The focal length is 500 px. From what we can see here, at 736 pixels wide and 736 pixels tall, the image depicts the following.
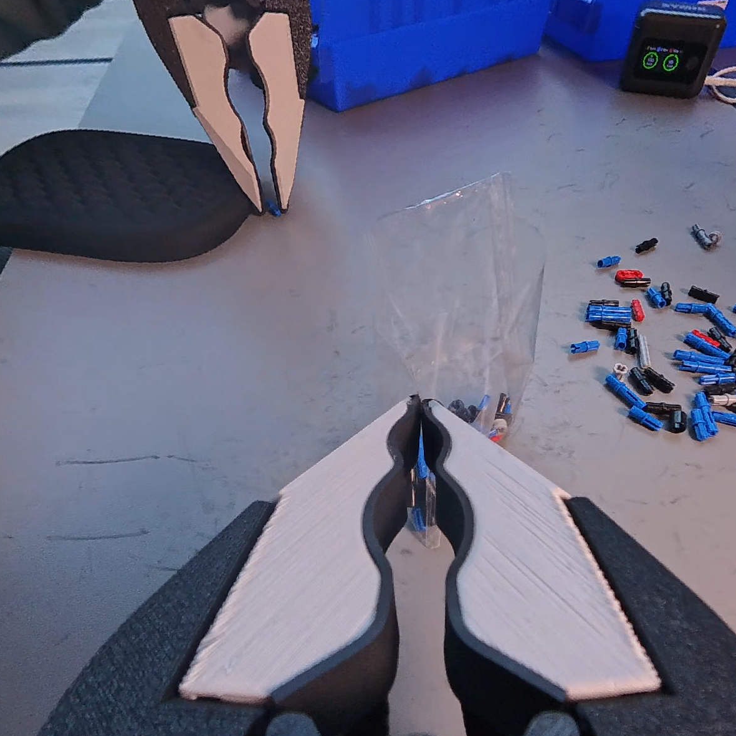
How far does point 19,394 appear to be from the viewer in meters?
0.261

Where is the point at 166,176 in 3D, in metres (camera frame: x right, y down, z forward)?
(-0.126, -0.117, 0.370)

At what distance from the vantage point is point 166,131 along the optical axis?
1.546ft

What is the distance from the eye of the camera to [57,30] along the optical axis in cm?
39.4

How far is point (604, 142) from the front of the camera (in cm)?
43.7

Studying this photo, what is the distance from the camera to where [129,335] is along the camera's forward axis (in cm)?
28.8

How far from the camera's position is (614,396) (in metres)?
0.235

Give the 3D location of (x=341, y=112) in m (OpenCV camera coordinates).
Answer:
(-0.017, -0.214, 0.490)

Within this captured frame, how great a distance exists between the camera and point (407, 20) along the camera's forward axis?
0.477 m

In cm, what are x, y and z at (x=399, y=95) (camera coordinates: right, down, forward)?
(3.6, -24.4, 51.8)

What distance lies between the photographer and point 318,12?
63.0cm

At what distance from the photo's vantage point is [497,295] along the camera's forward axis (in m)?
0.156
